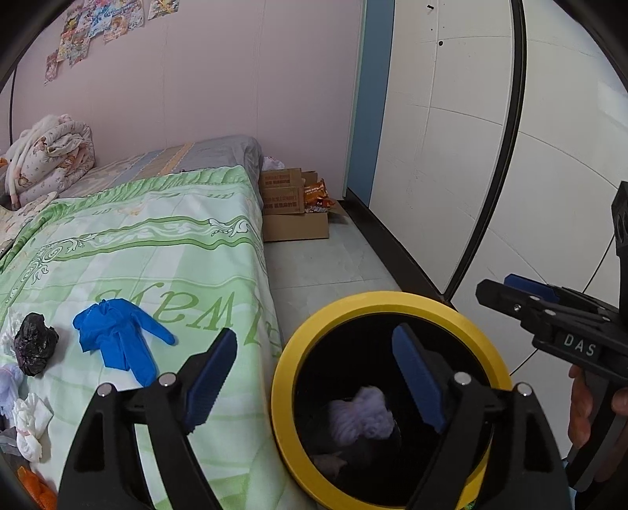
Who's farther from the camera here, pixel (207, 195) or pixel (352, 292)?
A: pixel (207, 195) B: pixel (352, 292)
B
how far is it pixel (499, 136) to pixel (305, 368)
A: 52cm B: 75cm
B
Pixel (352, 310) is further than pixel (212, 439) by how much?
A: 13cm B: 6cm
A
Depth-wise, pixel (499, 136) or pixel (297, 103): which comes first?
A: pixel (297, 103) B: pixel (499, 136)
B
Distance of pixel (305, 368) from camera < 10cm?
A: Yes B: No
B
